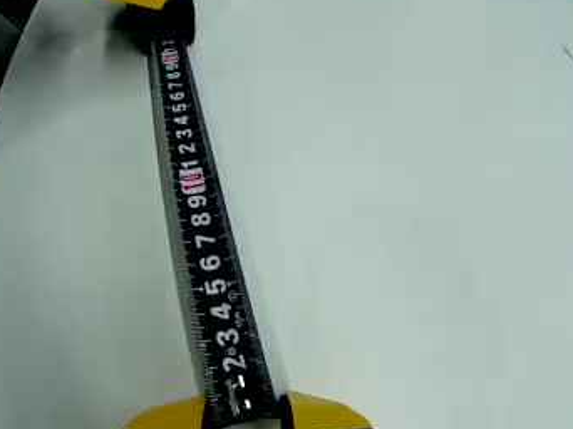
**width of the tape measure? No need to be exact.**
About 3 cm

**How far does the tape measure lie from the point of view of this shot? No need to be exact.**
About 12 cm

